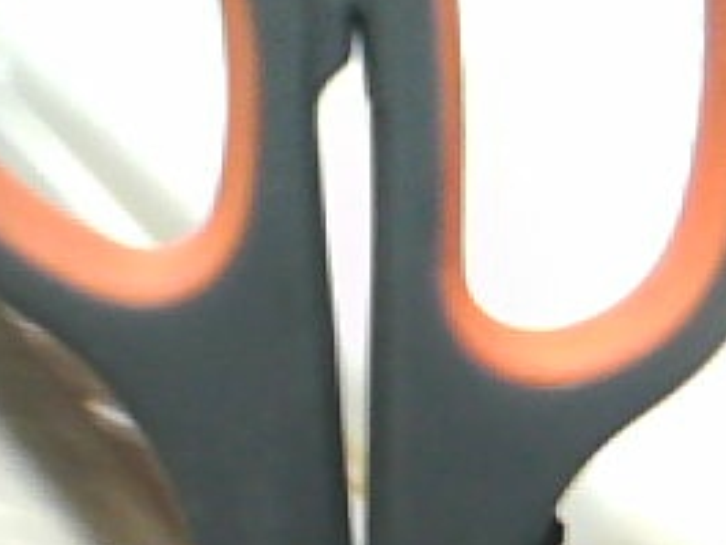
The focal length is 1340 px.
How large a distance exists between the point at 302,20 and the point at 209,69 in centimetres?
14.5

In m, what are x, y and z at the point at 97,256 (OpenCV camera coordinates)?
(-0.020, -0.001, 0.101)

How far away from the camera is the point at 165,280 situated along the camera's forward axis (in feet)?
0.333

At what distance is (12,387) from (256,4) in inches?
9.67

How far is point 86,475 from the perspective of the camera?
1.036ft

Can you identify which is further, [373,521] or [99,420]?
[99,420]

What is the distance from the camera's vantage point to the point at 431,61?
98 millimetres

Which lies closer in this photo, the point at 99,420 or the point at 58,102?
the point at 58,102

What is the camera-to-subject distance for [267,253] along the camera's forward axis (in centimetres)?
10.1

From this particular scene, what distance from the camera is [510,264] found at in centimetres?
24.7

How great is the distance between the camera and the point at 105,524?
0.309 meters

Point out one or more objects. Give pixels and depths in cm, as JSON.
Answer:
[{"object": "scissors", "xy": [283, 234], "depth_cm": 10.0}]

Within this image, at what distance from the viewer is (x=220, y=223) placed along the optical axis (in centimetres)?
10.1

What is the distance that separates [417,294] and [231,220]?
1.5cm

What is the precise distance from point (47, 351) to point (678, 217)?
245 millimetres

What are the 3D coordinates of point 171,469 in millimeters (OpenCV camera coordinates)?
(-15, 16, 105)

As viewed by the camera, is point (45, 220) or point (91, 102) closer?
point (45, 220)

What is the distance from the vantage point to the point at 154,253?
0.104 meters
